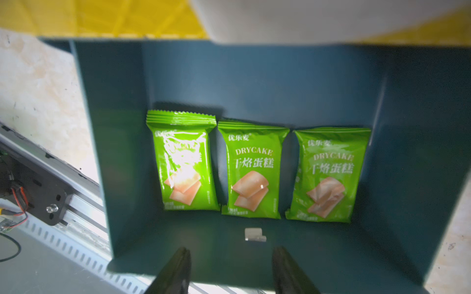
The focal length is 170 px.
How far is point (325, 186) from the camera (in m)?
0.184
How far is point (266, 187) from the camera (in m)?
0.194
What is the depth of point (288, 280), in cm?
7.0
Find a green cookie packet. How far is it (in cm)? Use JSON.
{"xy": [332, 148], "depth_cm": 17.4}
